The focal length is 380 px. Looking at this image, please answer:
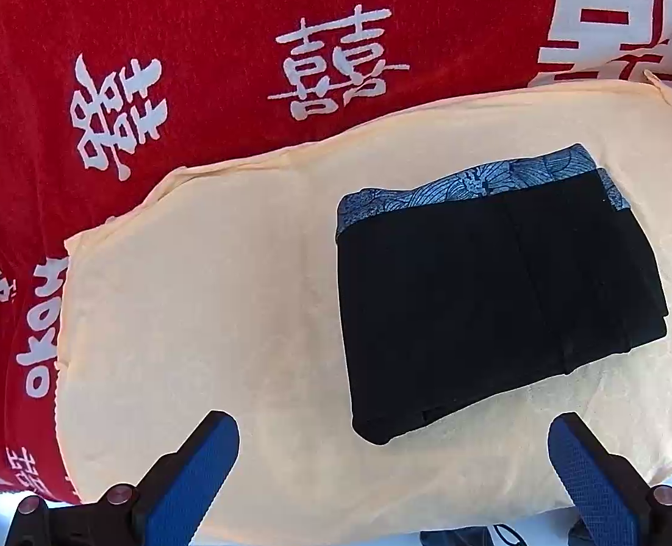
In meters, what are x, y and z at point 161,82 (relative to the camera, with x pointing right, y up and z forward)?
(-0.247, 0.262, 0.432)

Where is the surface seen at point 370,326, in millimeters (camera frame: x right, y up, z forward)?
(28, -43, 302)

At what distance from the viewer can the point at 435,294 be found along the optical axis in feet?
0.96

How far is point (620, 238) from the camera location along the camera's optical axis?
0.843 ft

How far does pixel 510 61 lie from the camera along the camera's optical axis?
401mm

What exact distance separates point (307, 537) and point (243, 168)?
1.656 feet

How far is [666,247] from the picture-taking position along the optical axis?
295 millimetres

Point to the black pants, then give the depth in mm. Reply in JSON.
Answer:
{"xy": [496, 299], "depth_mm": 276}

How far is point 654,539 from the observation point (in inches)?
1.54

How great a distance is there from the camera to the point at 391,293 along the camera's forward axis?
30.3 cm

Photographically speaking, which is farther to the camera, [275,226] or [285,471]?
[275,226]

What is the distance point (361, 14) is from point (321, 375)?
41.5 cm

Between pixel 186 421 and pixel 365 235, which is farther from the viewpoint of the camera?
pixel 186 421

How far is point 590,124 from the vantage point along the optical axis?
15.35 inches

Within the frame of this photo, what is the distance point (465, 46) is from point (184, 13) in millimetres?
358

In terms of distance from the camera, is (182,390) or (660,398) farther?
(182,390)

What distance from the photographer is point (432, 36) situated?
0.39 meters

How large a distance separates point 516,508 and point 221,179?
58.1cm

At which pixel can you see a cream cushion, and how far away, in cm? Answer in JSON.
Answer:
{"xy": [207, 317], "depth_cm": 45.7}
